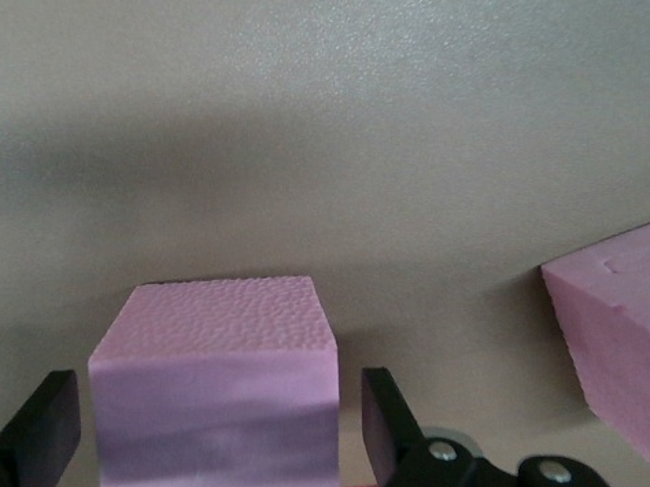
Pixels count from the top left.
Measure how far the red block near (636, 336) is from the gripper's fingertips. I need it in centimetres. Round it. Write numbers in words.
twelve centimetres
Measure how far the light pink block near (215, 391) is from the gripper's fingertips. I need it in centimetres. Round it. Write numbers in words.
four centimetres
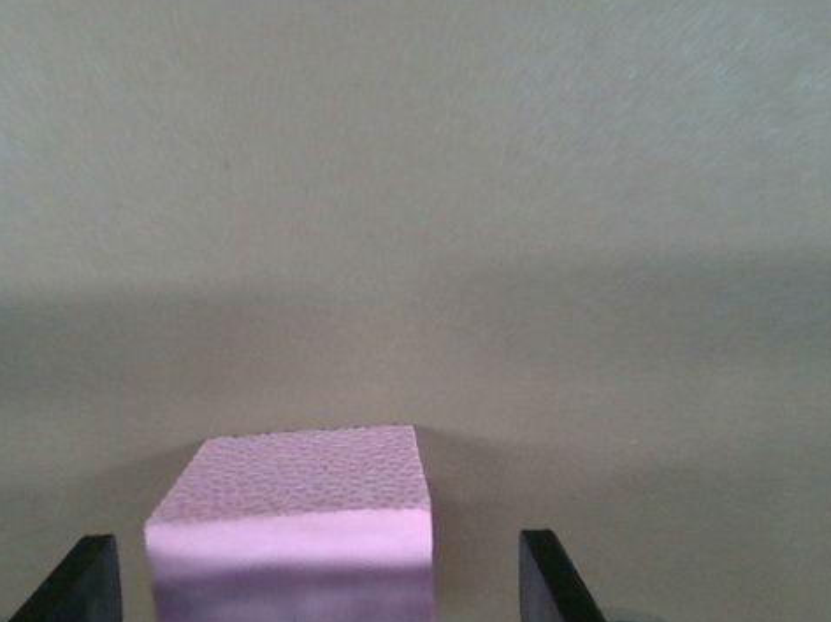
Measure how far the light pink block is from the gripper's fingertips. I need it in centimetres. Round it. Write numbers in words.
three centimetres
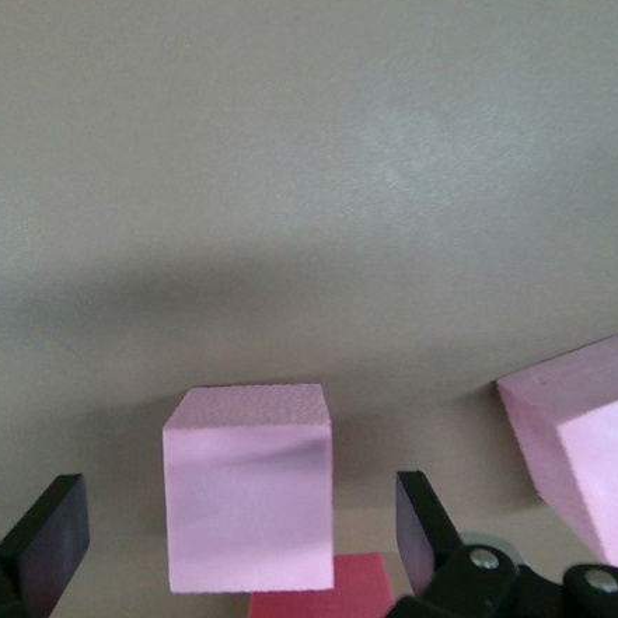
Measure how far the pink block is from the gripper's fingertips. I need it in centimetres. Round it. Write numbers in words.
three centimetres
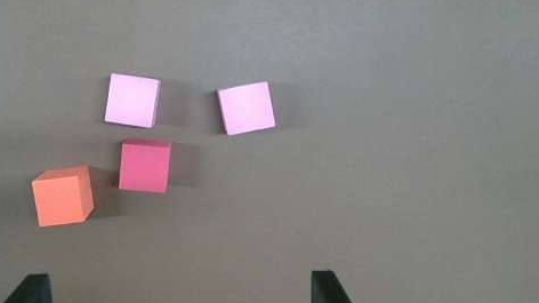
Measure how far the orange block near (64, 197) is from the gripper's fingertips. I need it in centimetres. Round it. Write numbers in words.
forty-four centimetres
